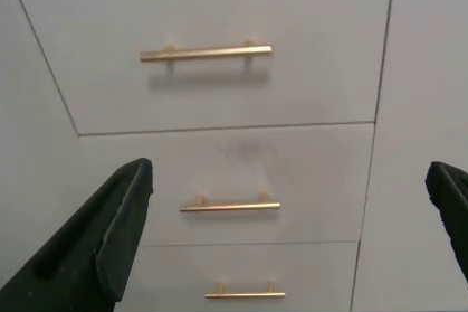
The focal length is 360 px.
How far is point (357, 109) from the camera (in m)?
0.433
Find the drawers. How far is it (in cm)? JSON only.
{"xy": [222, 96], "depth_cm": 43.3}
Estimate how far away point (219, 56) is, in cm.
38.1
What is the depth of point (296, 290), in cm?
65.7
